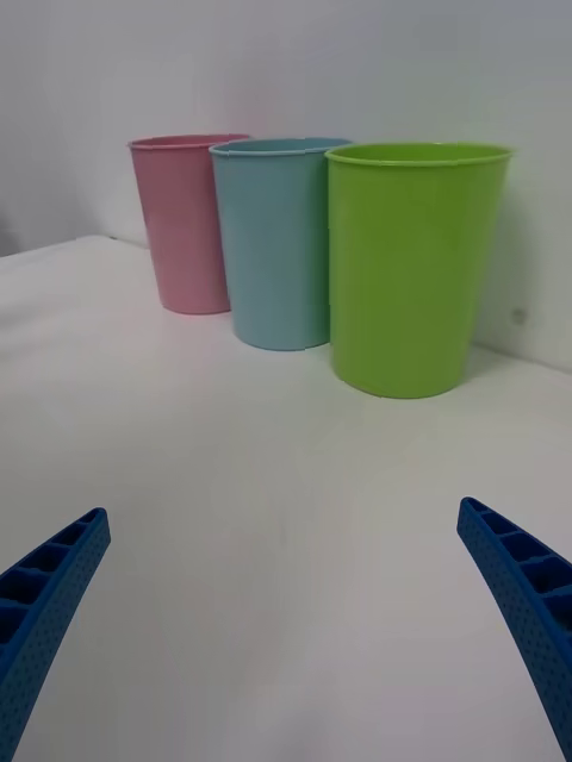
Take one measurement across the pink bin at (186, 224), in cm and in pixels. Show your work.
Real span ≈ 26.3 cm
Edges: (188, 136), (193, 314)
Span in pixels = √((193 − 188)² + (314 − 136)²) = 178 px
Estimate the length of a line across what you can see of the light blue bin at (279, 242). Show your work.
Real span ≈ 26.6 cm
Edges: (279, 139), (279, 350)
Span in pixels = 350 − 139 = 211 px
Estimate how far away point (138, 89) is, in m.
0.790
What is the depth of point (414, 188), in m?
0.369
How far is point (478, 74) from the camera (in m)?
0.449
